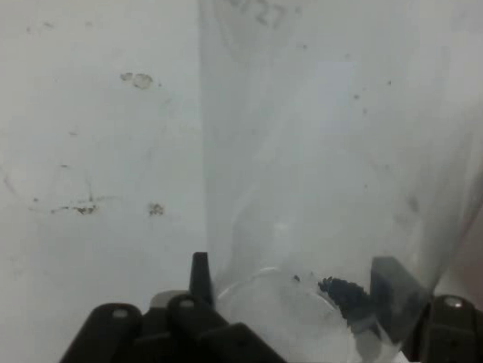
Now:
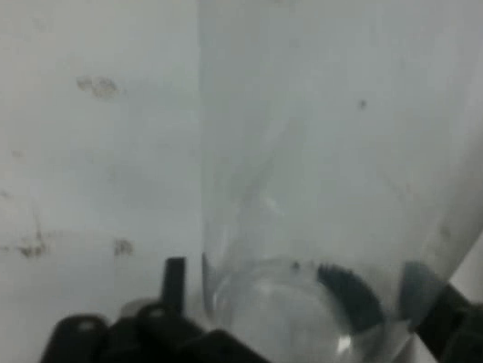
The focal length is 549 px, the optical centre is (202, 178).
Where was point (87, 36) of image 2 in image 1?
[129, 36]
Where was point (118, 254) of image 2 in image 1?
[152, 215]
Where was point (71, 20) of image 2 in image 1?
[116, 21]
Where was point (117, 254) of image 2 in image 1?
[151, 216]
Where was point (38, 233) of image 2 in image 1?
[90, 197]
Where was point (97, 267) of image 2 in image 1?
[136, 225]
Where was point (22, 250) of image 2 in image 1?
[78, 209]
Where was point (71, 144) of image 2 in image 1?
[116, 127]
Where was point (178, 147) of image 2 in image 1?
[202, 132]
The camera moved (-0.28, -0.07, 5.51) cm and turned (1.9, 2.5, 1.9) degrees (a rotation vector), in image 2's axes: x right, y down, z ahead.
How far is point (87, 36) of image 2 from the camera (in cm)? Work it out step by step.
In image 1: (129, 36)
Lens distortion: small
Corrected for the turn = (129, 36) rotated by (-1.9, -2.5, -1.9) degrees = (101, 57)
Shift in y = 57 - 36 = 21 px
Pixels from centre = 57 - 178 = -121 px
Depth = (focal length * move down - pixels from centre * move ahead) / shift = (549 * (-0.07) - (-121) * 5.51) / 21 = (-38.43 - (-666.71)) / 21 = 628.28 / 21 = 29.9 cm
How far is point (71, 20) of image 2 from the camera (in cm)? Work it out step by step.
In image 1: (116, 21)
Lens distortion: small
Corrected for the turn = (116, 21) rotated by (-1.9, -2.5, -1.9) degrees = (87, 43)
Shift in y = 43 - 20 = 23 px
Pixels from centre = 43 - 178 = -135 px
Depth = (focal length * move down - pixels from centre * move ahead) / shift = (549 * (-0.07) - (-135) * 5.51) / 23 = (-38.43 - (-743.85)) / 23 = 705.42 / 23 = 30.7 cm
